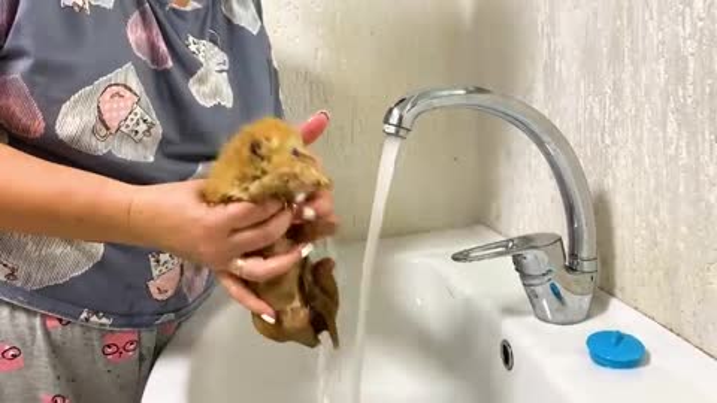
Prompt: For the log: distance between the wet kitten at (290, 184) and the curved faucet spout at (538, 136) in centimeters? Digits only.
Response: 30.4

Prompt: For the log: distance between the blue drain stopper at (616, 350) and the chrome faucet at (528, 251) in centimeters? Digits only.
Response: 12.0

Prompt: For the log: distance between the surface at (321, 302) and the surface at (327, 47) in centimeters? Digits only.
Response: 44.5

Prompt: For the log: distance between the surface at (650, 87) and the surface at (625, 275) in centimeters? Digits only.
Response: 17.3

Prompt: distance camera the surface at (327, 47)
(Unit: centimeters) Digits only.
Response: 140.8

Prompt: Depth reading at the chrome faucet in centimeters? Digits only.
Response: 117.6

Prompt: i need the depth for the curved faucet spout
(Unit: centimeters) Digits only.
Response: 115.5

